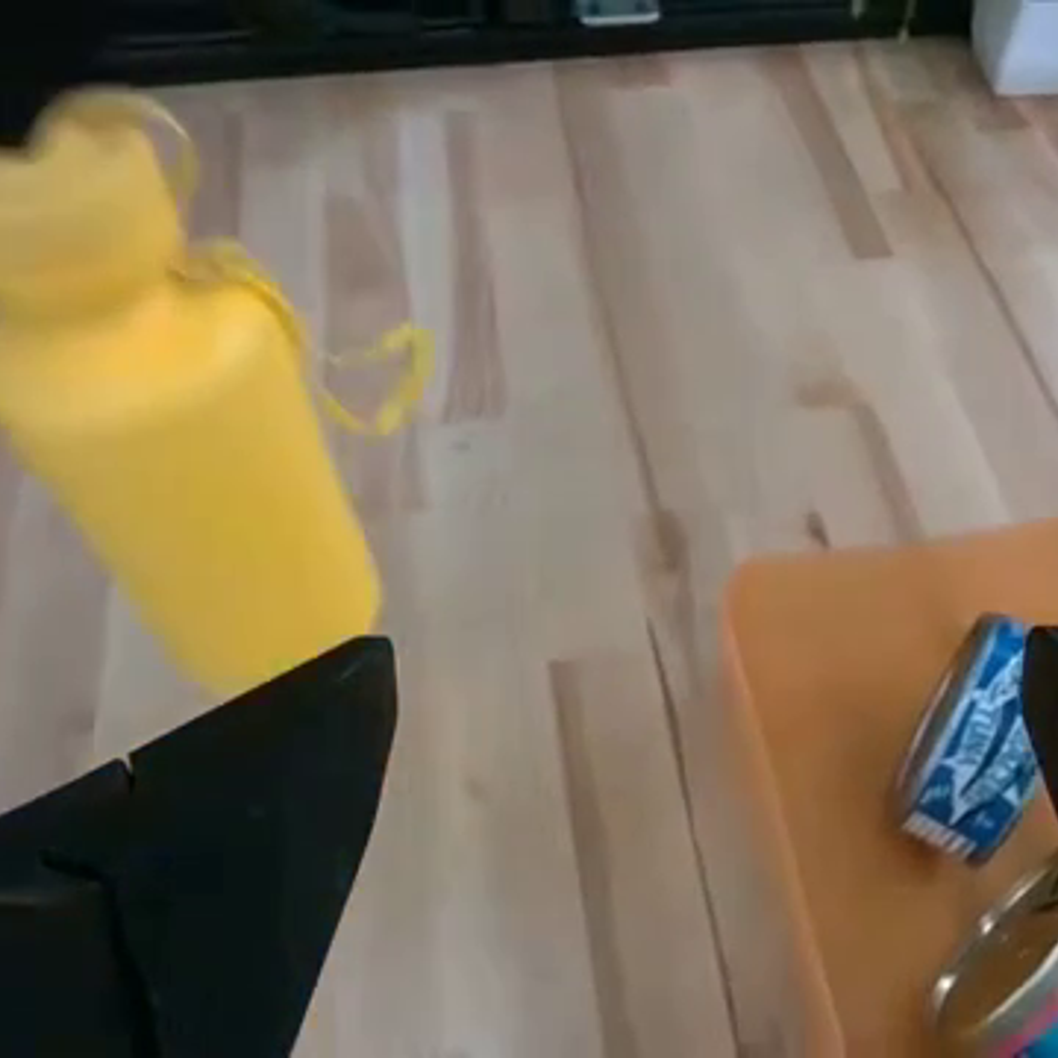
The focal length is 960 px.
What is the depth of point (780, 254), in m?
0.523
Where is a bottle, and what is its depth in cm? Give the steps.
Location: (163, 442)
Opposite edges: (18, 451), (295, 316)
Span in the image = sqrt((295 - 18)**2 + (451 - 316)**2) = 308 px
True span ~ 7.2 cm
Distance from the camera = focal length * true span / span in the image = 960 * 7.2 / 308 = 22.4 cm
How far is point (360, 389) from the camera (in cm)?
46.0
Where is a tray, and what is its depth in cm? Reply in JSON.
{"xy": [839, 706], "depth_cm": 38.4}
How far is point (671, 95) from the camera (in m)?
0.593
